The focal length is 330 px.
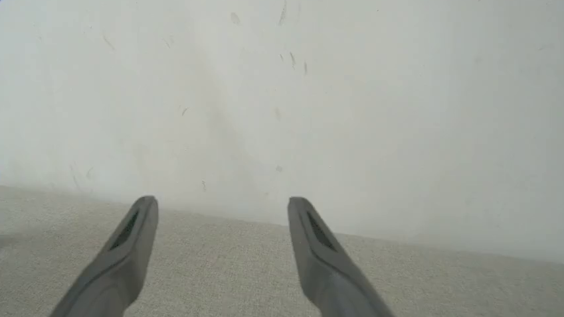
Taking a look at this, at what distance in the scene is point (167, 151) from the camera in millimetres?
530

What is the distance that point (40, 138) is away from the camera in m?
0.558

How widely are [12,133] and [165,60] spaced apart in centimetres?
36.7

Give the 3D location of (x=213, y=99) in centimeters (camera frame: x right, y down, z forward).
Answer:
(-10.2, -8.9, 49.1)

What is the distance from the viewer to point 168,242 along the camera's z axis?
0.361 meters

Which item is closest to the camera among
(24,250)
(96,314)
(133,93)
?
(96,314)

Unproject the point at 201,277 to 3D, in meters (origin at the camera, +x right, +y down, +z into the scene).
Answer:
(-0.078, 0.117, 0.307)

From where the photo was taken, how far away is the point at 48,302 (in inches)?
9.83

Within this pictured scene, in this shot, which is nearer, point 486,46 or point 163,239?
point 163,239

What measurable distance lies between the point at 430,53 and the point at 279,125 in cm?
20.4

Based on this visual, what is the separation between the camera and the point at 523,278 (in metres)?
0.368

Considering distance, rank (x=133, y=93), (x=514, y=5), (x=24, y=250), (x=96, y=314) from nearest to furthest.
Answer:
(x=96, y=314)
(x=24, y=250)
(x=514, y=5)
(x=133, y=93)

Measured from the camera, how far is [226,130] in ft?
1.658

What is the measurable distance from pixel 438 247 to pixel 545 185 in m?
0.154

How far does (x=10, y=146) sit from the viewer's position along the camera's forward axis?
1.888ft

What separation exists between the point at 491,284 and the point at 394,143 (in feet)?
0.672

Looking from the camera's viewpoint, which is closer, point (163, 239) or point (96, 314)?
point (96, 314)

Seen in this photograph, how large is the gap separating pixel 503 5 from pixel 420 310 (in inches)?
13.66

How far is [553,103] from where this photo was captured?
440mm

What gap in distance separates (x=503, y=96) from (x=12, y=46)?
0.732 meters

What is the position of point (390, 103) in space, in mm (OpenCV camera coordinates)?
(139, -70, 463)

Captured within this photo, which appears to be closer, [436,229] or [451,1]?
[451,1]

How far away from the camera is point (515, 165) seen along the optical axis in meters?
0.468
